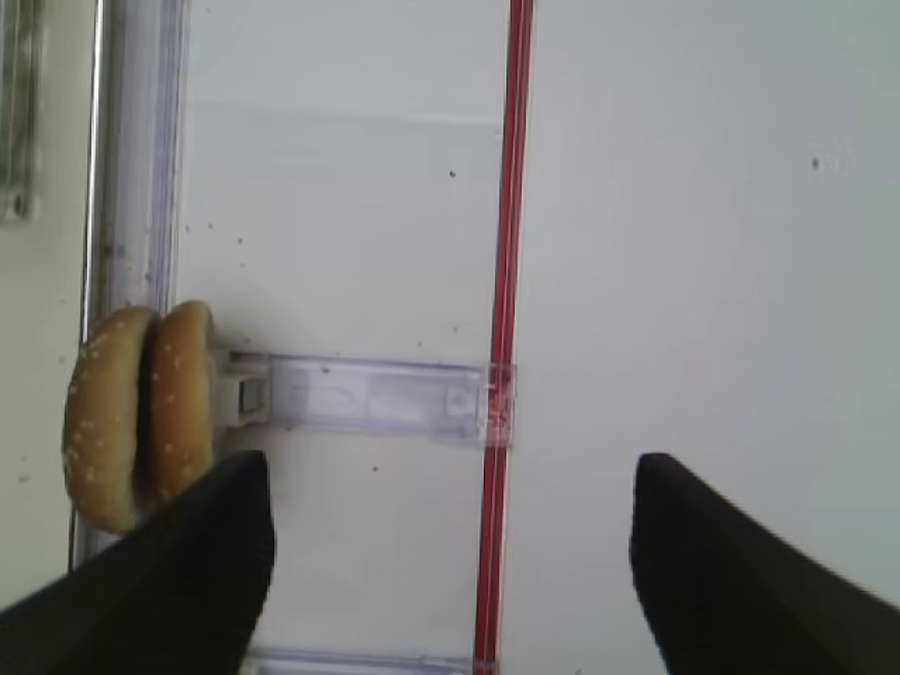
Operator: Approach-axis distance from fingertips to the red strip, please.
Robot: Approximately 0.160 m.
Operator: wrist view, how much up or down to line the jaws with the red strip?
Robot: Go 0.153 m down.
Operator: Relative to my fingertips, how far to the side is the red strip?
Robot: That's 0.016 m to the right.
